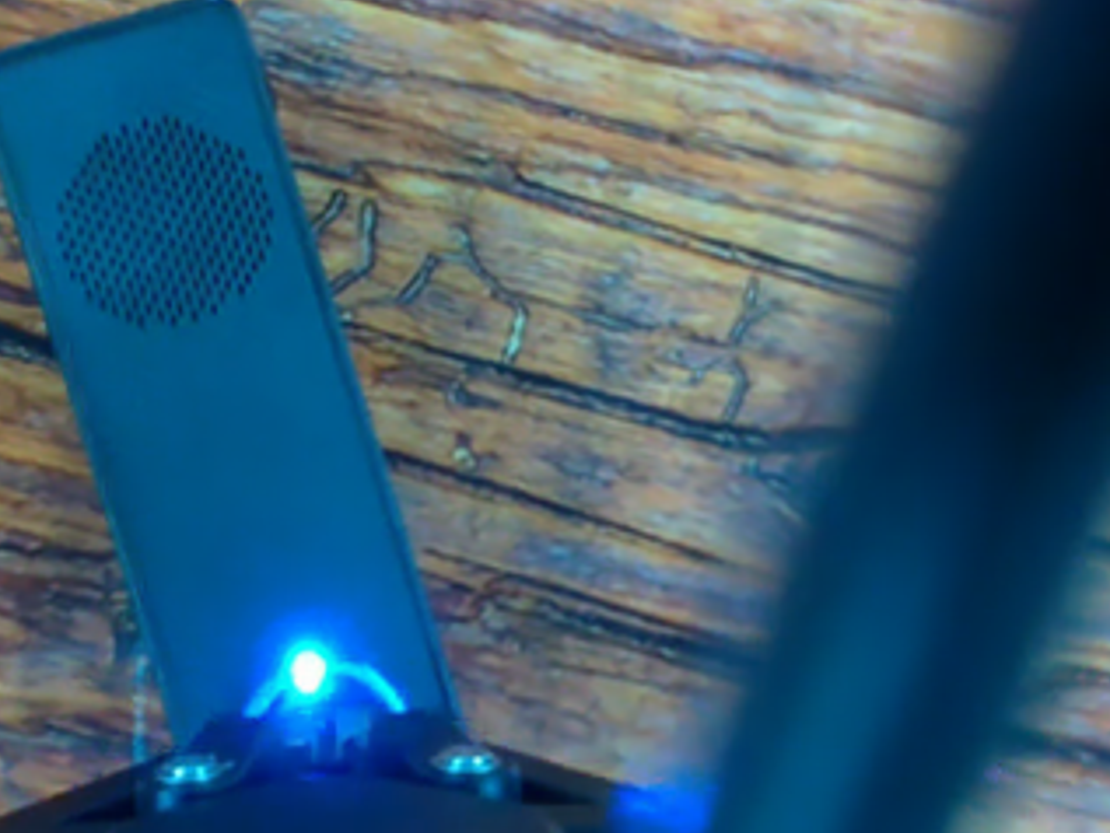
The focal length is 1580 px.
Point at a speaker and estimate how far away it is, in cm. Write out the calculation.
Location: (127, 103)
Edges: (100, 25), (294, 647)
Apparent size = √((294 − 100)² + (647 − 25)²) = 652 px
Physical size ≈ 13.6 cm
Depth = focal length × physical size ÷ apparent size = 1580 × 13.6 ÷ 652 = 33.0 cm
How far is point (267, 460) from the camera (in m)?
0.332
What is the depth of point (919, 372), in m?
0.397
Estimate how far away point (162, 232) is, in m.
0.332
